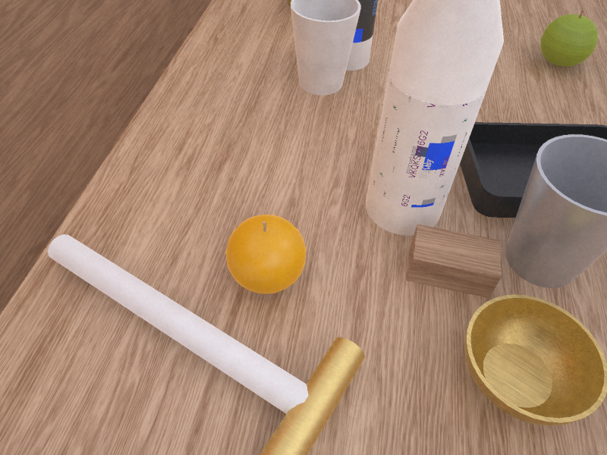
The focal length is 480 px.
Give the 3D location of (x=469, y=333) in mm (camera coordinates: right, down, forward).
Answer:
(122, 78, 354)

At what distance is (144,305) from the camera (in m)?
0.38

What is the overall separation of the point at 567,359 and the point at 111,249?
1.299ft

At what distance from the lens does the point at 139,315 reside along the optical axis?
0.39m

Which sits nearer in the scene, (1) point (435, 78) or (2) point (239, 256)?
(1) point (435, 78)

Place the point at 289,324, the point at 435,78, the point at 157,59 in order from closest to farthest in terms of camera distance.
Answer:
the point at 435,78 → the point at 289,324 → the point at 157,59

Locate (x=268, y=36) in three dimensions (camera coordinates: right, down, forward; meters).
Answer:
(-0.050, -0.278, 0.704)

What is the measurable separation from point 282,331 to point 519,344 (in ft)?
0.63

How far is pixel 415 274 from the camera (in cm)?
42.3

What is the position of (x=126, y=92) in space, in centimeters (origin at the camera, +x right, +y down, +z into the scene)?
(-38.2, -29.0, 104.2)

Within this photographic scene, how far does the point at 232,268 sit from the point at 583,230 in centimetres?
26.9

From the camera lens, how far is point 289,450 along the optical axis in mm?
313

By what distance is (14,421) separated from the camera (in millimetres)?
345

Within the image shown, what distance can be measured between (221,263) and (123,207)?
0.407 feet

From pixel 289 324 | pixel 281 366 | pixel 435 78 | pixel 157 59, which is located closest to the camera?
pixel 435 78

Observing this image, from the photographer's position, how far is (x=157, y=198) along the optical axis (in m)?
0.49

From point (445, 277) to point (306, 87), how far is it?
317 mm

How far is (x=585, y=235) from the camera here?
1.186 ft

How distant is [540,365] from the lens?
0.38 metres

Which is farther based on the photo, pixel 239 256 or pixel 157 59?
pixel 157 59

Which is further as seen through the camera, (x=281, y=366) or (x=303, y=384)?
(x=281, y=366)

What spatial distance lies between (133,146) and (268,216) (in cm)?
22.7

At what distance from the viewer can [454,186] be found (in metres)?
0.51
